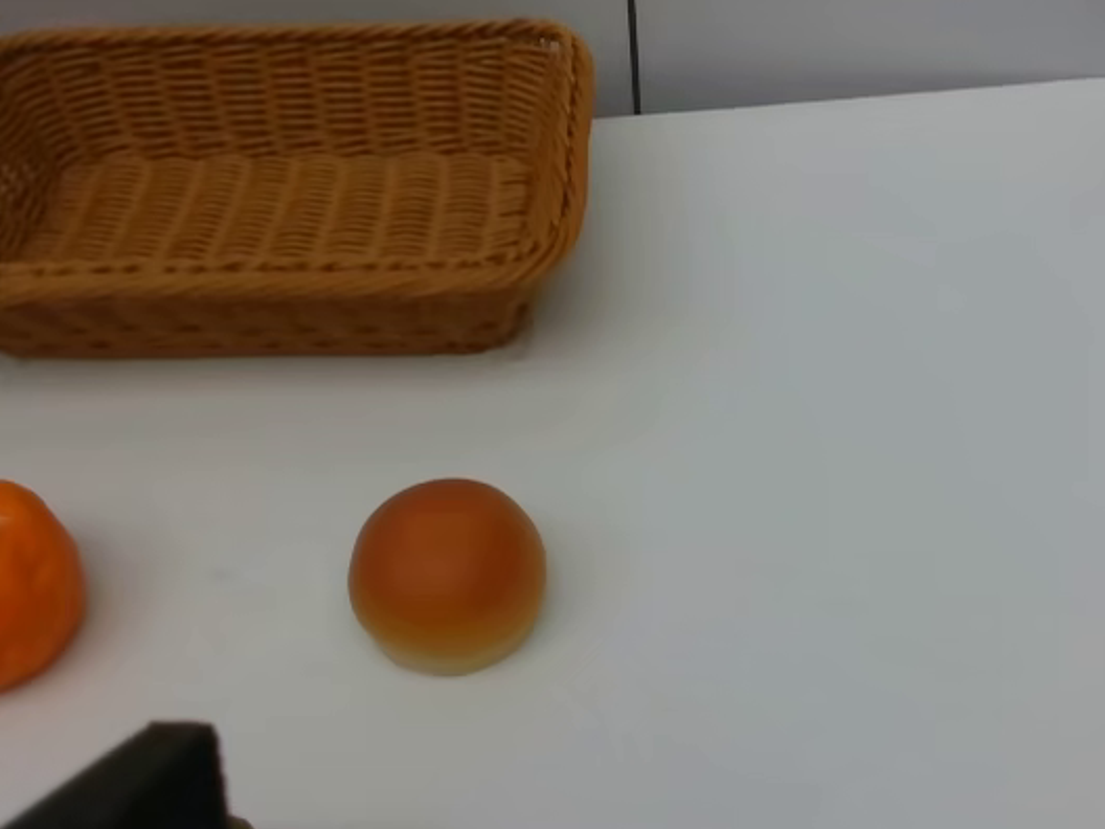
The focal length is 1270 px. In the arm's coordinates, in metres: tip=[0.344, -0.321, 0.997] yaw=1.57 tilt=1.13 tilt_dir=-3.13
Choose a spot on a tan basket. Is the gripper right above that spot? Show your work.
Tan basket: at (294, 315)
Spot straight below the gripper: below the picture
Gap right in the picture ≈ -0.147 m
Gap up in the picture ≈ 0.333 m
Picture right, in the arm's axes = (cos(yaw), sin(yaw)) = (cos(1.57), sin(1.57)) = (0.001, 1.000)
Picture up, in the arm's axes = (-sin(yaw), cos(yaw)) = (-1.000, 0.001)
Move = gap right · picture right + gap up · picture up = -0.147 · (0.001, 1.000) + 0.333 · (-1.000, 0.001) = (-0.333, -0.147) m
Target = tip + move = (0.344, -0.321) + (-0.333, -0.147) = (0.011, -0.468) m
Length of the move = √((-0.333)² + (-0.147)²) = 0.364 m
Lined up (within 0.02 m)? 0.364 ≥ 0.02, so no
